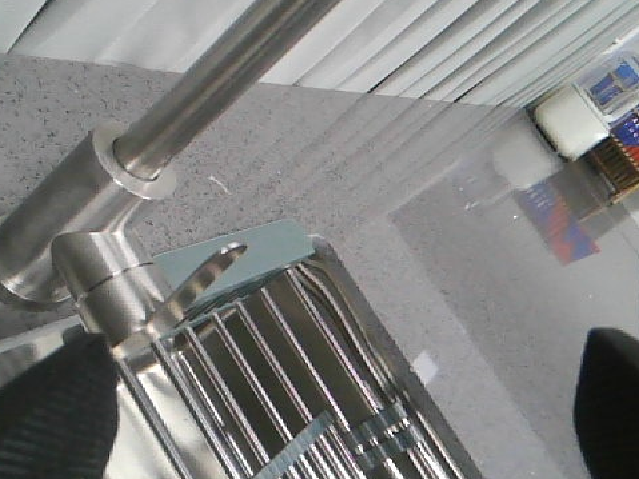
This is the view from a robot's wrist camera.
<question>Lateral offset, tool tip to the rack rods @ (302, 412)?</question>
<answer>Left by 0.028 m</answer>
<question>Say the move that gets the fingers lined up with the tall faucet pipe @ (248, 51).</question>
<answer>Left by 0.037 m and up by 0.034 m</answer>
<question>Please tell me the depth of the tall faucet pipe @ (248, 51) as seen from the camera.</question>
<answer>Roughly 0.260 m</answer>
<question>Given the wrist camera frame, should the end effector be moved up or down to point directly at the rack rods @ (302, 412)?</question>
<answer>Down</answer>
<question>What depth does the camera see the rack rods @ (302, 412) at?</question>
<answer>Roughly 0.467 m</answer>
